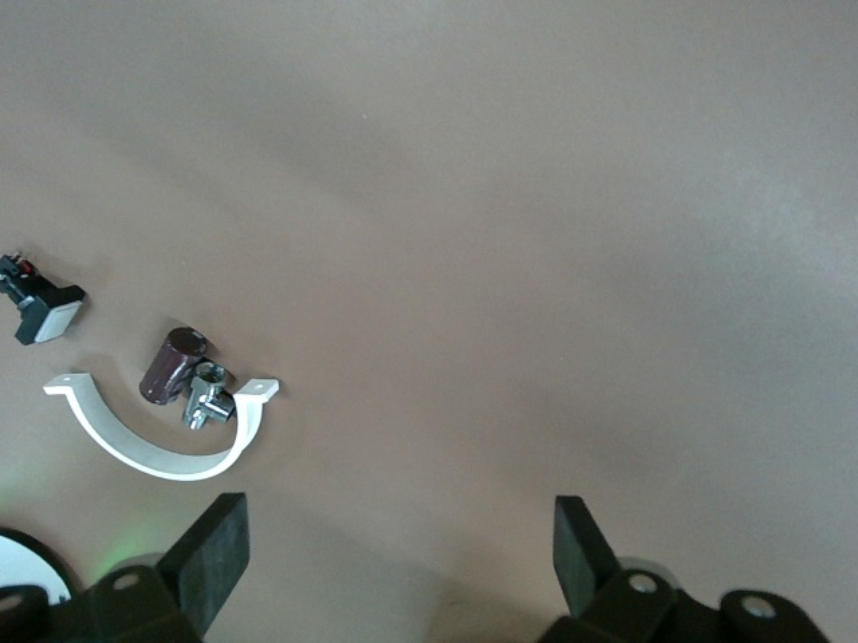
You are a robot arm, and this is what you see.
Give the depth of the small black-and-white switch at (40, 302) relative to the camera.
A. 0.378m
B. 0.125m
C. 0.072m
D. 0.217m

A

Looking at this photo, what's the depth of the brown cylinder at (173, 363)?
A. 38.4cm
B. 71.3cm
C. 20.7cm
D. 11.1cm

A

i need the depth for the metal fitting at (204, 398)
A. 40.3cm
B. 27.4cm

A

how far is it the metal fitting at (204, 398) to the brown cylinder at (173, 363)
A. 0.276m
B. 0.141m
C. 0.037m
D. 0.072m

C

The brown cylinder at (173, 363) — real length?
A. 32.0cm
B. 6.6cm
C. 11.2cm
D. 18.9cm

B

